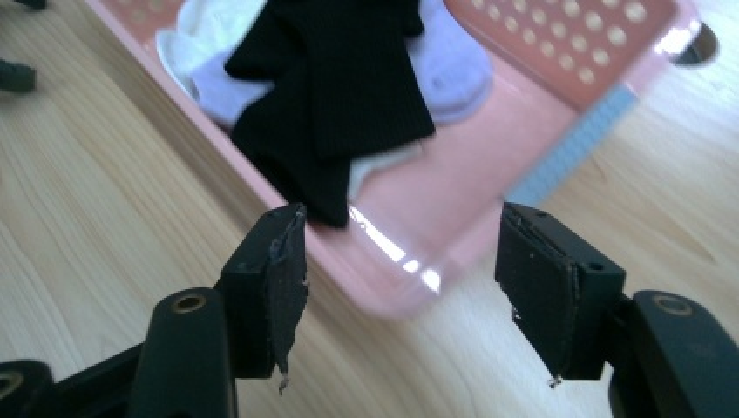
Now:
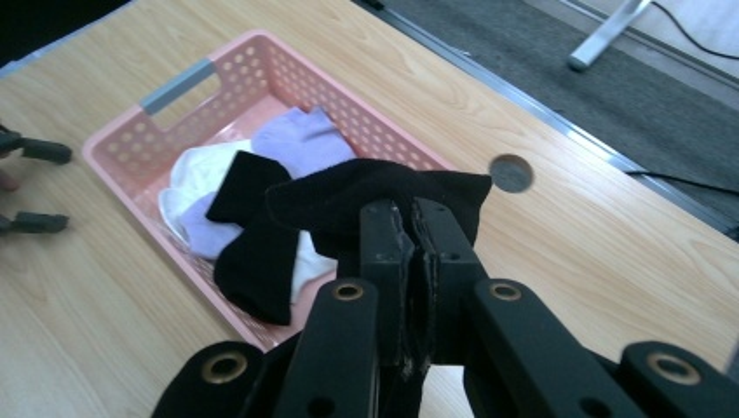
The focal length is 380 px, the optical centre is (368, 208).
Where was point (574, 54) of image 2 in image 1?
out of view
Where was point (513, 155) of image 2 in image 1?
hidden
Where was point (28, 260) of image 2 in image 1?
out of view
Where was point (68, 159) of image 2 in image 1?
[44, 4]
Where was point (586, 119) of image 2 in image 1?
hidden
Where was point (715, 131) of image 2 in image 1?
out of view
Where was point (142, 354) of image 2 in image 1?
[126, 261]
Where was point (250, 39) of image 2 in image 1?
out of view
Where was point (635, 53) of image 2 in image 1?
out of view
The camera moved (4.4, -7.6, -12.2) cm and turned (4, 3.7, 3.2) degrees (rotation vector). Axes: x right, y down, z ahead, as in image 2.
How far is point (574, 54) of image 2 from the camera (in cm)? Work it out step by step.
In image 1: out of view, so can't triangulate
Depth by eye ≈ 125.7 cm
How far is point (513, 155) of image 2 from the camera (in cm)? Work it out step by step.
In image 1: hidden, so can't triangulate
Depth by eye ≈ 42.6 cm
